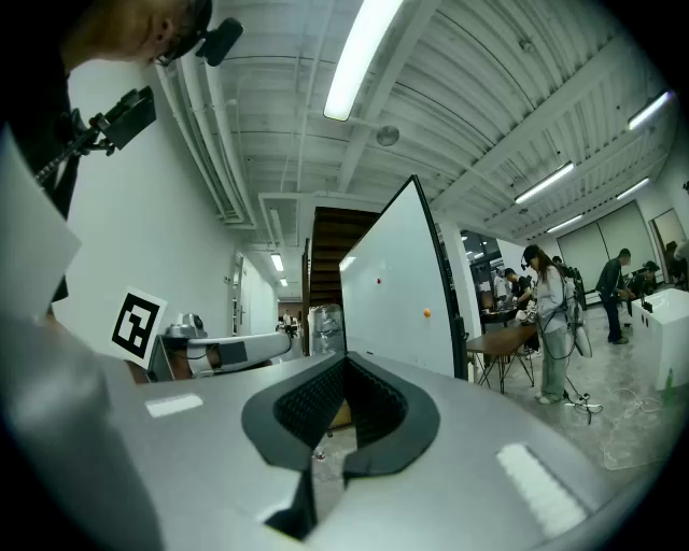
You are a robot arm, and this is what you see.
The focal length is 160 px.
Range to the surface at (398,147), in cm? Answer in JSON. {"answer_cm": 152.4}
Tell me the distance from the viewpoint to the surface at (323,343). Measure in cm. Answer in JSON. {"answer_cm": 249.9}
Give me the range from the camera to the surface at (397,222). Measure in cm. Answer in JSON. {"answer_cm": 72.6}
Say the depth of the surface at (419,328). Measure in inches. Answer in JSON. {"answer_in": 23.5}
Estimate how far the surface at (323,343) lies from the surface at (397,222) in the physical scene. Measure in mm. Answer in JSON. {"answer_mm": 2335}
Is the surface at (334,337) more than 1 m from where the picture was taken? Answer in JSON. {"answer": true}
